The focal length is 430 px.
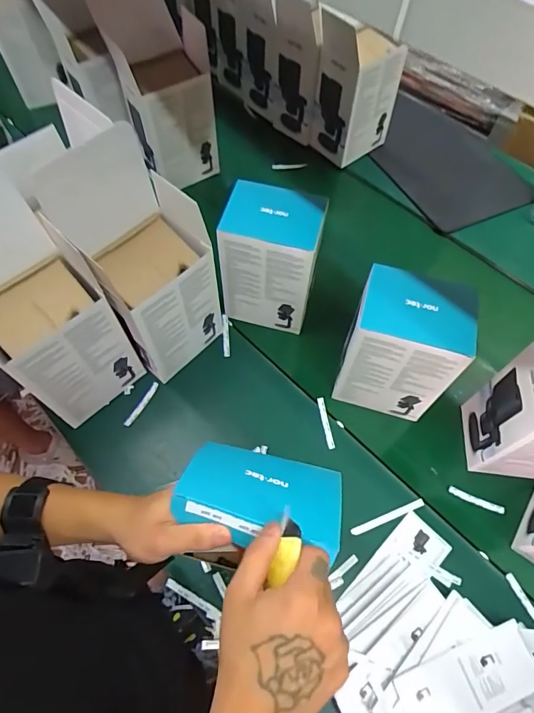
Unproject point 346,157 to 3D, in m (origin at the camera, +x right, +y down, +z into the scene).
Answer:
(0.192, -0.482, 1.030)

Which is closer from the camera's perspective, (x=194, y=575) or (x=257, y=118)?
(x=194, y=575)

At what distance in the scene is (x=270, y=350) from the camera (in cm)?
79.6

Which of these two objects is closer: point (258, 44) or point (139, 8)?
point (139, 8)

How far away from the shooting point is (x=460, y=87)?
139.3cm

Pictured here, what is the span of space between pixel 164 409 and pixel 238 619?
480mm

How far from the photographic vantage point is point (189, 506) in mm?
361

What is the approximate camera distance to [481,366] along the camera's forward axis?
3.343 feet

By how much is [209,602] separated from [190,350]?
0.39 metres

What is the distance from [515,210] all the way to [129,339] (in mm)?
924

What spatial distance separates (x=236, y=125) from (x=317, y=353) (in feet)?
2.50

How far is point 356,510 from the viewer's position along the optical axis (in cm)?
66.3

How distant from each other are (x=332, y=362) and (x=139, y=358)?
0.34m

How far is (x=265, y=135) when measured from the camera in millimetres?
1129

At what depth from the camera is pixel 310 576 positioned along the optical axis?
301mm

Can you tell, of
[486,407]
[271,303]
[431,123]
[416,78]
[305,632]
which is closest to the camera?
[305,632]

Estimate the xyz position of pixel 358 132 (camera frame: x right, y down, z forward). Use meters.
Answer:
(0.216, -0.526, 1.003)

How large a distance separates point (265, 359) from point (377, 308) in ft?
0.88

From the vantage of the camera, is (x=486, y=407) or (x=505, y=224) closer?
(x=486, y=407)

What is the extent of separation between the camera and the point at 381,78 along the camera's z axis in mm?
907

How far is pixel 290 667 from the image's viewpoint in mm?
277

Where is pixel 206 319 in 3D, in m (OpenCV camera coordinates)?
(-0.102, -0.063, 0.721)

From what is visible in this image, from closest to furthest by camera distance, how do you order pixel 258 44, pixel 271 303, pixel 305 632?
1. pixel 305 632
2. pixel 271 303
3. pixel 258 44
